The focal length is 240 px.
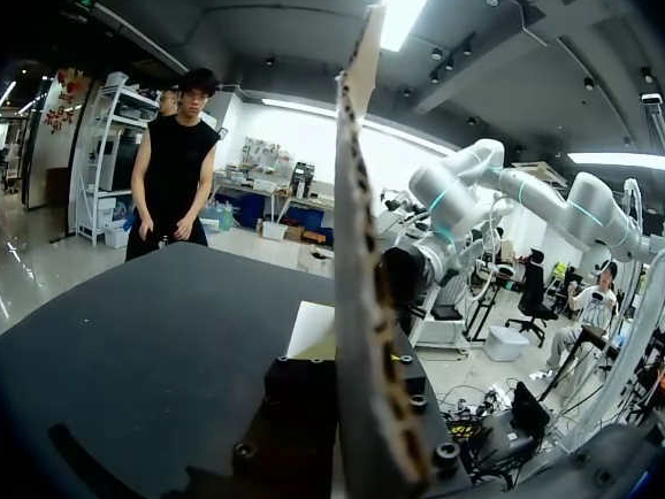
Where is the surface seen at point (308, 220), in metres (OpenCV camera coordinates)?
(-0.436, -0.540, 4.439)

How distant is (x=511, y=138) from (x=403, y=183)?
2754 millimetres

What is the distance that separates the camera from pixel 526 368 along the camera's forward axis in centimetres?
156.7

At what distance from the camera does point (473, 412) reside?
1.028 metres

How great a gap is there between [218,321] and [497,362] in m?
2.302

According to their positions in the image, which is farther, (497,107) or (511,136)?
(511,136)

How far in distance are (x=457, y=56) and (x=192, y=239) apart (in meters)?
3.437

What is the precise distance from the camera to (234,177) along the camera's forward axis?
13.529ft

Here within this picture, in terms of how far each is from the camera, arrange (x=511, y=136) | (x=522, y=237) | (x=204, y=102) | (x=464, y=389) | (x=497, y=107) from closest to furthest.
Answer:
(x=204, y=102) < (x=464, y=389) < (x=497, y=107) < (x=511, y=136) < (x=522, y=237)

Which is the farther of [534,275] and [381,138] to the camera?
[381,138]

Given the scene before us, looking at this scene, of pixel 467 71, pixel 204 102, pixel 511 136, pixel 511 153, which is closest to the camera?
pixel 204 102

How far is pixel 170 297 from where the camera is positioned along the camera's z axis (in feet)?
1.257

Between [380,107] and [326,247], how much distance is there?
2.890m

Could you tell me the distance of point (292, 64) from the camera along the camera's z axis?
3690 millimetres

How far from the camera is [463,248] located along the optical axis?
183.5 cm

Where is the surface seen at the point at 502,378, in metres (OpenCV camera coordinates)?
(1.372, 1.075, 1.418)

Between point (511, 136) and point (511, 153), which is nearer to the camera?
point (511, 136)

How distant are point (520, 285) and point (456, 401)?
4.976 metres

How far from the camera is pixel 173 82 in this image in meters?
2.811

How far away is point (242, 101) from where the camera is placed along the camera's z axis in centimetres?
423.1

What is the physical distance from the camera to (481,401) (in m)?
1.159

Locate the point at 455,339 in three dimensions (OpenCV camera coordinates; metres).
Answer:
(0.998, 0.749, 1.716)

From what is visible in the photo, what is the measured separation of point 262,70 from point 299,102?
109.3cm
